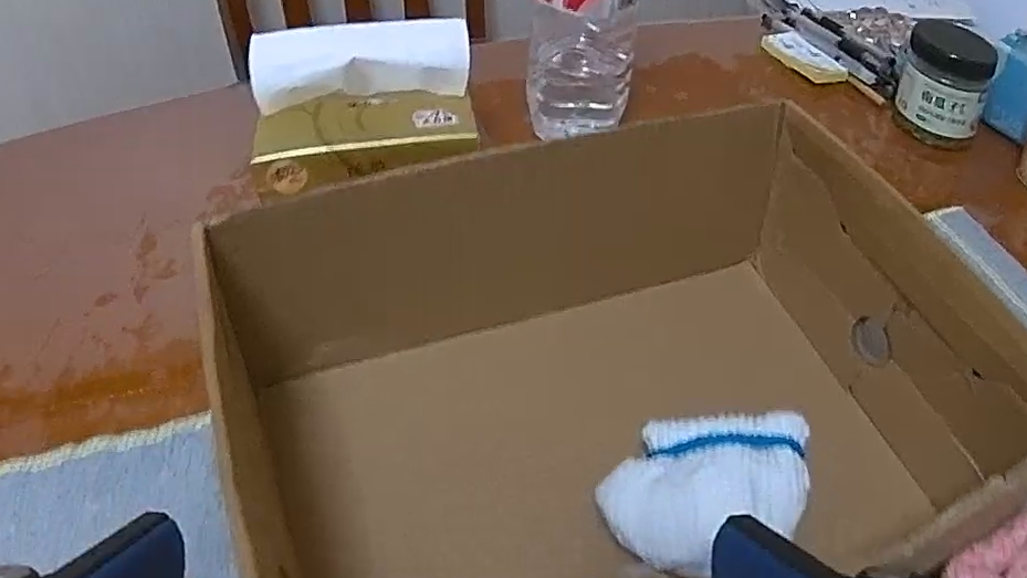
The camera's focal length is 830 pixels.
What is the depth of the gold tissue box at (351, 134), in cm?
48.5
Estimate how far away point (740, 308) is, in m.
0.423
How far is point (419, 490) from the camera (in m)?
0.354
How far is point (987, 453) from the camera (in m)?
0.294
